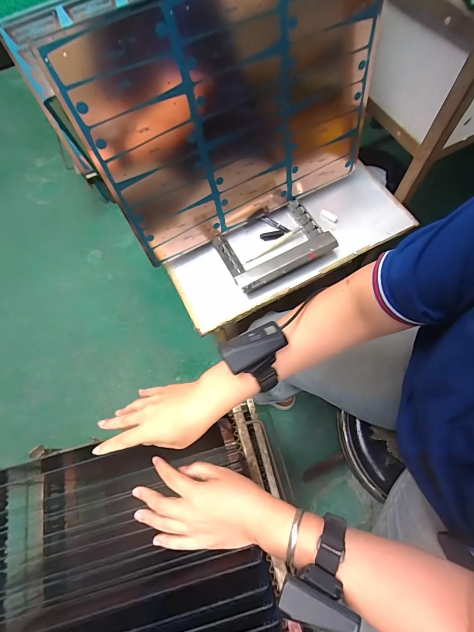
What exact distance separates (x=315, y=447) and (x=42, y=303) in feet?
3.440

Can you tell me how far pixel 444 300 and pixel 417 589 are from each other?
25.9 cm

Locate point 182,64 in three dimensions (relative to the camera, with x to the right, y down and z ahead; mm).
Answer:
(-68, -313, 405)

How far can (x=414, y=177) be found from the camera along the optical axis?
0.587 m

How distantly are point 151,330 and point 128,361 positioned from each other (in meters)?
0.118

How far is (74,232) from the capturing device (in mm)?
1289

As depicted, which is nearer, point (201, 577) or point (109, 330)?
point (201, 577)

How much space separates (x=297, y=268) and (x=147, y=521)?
1.459 ft

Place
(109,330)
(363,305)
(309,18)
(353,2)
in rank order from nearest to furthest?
(363,305)
(309,18)
(353,2)
(109,330)

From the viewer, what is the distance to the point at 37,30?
1.810 ft

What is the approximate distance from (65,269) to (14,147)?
0.747 m

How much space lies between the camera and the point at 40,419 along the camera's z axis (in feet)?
3.299

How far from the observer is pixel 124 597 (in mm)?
376

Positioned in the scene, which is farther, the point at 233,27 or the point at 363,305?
the point at 233,27

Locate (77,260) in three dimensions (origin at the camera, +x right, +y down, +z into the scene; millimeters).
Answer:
(-608, -211, 1244)

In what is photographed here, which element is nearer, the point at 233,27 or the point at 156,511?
the point at 156,511

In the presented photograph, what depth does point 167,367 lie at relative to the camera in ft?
3.420

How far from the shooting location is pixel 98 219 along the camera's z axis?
1.268 metres

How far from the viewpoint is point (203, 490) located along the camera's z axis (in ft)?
1.225

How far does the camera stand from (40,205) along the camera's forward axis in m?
1.380

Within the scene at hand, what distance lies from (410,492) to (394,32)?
0.691m

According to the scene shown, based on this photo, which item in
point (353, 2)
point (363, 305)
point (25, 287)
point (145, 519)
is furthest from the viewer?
point (25, 287)

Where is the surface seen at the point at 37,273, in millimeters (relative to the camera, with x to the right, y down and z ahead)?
(-761, -163, 1245)
